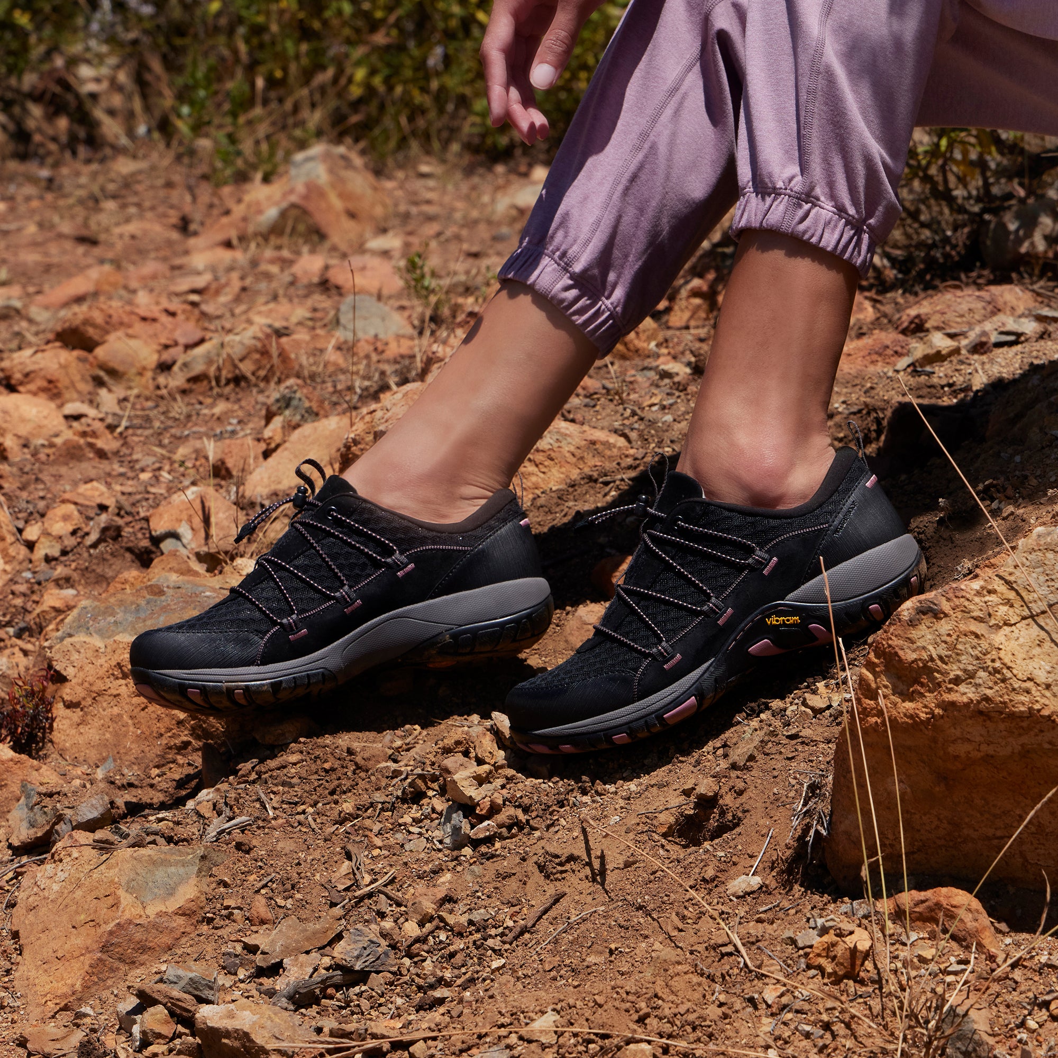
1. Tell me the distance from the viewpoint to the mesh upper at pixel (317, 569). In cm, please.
Roughly 105.8 centimeters from the viewpoint.
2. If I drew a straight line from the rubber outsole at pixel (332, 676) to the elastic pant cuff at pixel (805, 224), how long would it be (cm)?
About 40.0 centimeters.
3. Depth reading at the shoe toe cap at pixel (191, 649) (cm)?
102.3 centimeters.
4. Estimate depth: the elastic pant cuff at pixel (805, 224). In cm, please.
The elastic pant cuff at pixel (805, 224) sits about 95.6 centimeters away.
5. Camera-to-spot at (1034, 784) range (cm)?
It's about 83.3 centimeters away.
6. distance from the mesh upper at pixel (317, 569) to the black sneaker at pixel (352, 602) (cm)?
That's roughly 3.3 centimeters.
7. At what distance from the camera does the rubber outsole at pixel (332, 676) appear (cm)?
Roughly 104.7 centimeters.
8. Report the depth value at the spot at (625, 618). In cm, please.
It's about 102.0 centimeters away.
